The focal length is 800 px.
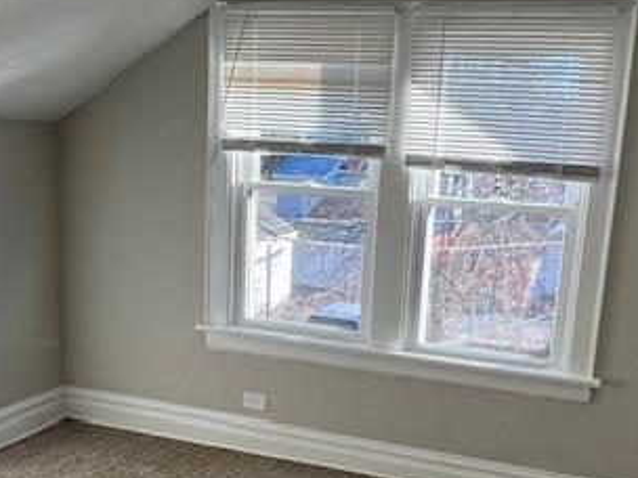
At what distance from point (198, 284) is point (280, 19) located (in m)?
1.23

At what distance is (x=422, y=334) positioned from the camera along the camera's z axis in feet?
11.4

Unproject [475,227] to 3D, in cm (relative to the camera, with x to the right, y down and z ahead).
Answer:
(65, -4, 336)

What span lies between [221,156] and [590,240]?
1.65 metres

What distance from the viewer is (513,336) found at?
11.0ft

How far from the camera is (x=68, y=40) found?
326 cm

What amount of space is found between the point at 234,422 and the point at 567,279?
1.68 meters

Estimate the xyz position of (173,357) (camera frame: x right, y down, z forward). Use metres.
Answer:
(-0.70, 0.58, 3.89)

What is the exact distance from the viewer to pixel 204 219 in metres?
3.75

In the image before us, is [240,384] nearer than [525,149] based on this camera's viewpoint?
No

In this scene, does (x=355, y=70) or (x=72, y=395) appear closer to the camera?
(x=355, y=70)

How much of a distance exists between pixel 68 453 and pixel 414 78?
89.4 inches

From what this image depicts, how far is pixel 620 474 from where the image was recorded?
3118mm

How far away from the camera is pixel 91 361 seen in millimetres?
4082

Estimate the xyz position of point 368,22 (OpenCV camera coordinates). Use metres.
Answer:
(0.20, -0.87, 3.37)

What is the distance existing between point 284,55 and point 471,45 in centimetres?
80

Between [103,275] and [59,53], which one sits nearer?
[59,53]

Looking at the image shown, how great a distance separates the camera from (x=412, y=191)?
3.38 metres

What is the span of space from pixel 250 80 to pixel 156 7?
0.48 meters

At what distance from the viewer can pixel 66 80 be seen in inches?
142

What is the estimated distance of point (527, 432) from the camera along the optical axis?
325cm
